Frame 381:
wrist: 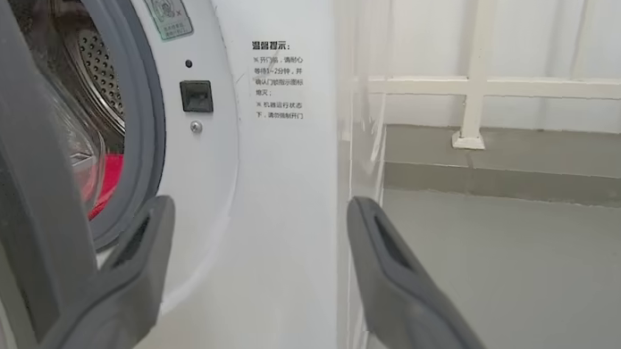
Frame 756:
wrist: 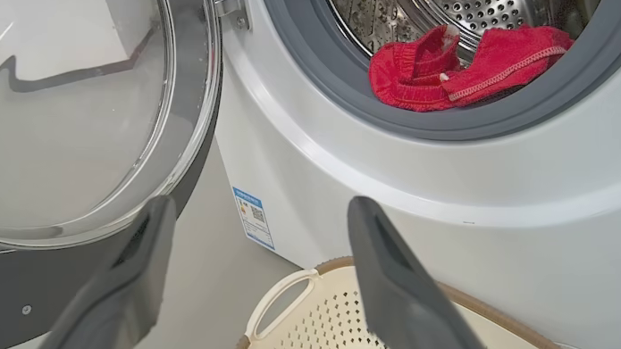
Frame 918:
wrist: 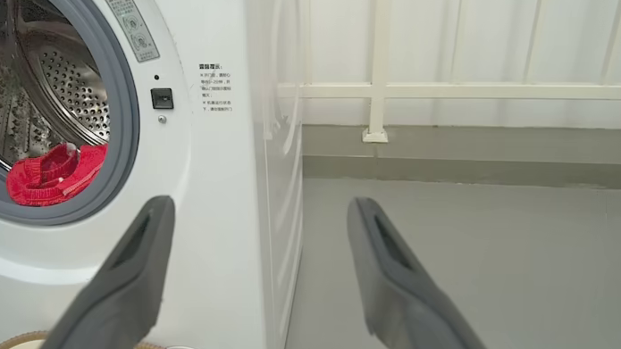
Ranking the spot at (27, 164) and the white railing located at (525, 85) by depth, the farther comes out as the white railing located at (525, 85).
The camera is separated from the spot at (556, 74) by 129cm.
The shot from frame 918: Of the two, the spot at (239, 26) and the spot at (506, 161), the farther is the spot at (506, 161).
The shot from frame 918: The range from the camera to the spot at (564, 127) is 141cm.
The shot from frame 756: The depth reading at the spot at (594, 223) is 34cm.
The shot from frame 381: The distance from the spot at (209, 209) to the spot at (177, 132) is 6cm.
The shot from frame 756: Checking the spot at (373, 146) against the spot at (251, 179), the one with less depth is the spot at (373, 146).
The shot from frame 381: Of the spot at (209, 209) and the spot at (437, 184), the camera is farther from the spot at (437, 184).
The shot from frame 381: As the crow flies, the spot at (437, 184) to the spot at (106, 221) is 87cm.
